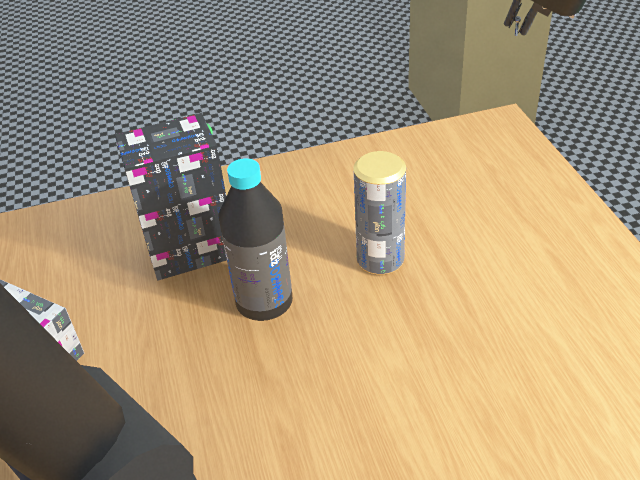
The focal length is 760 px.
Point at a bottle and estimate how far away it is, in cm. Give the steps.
Location: (255, 244)
Opposite edges: (224, 243), (284, 235)
Apparent span = √((284 − 224)² + (243 − 235)²) = 61 px
True span ≈ 5.9 cm
Depth = focal length × true span / apparent span = 760 × 5.9 / 61 = 73.5 cm
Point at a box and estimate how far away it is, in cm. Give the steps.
Location: (176, 192)
Opposite edges: (160, 123), (202, 267)
Apparent span = √((202 − 160)² + (267 − 123)²) = 150 px
True span ≈ 16.9 cm
Depth = focal length × true span / apparent span = 760 × 16.9 / 150 = 85.6 cm
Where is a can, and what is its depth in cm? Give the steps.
Location: (380, 211)
Opposite edges: (355, 213), (404, 213)
Apparent span = 404 − 355 = 49 px
True span ≈ 5.0 cm
Depth = focal length × true span / apparent span = 760 × 5.0 / 49 = 77.6 cm
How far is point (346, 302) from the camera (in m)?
0.813
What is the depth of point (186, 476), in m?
0.558
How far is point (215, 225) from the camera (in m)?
0.832
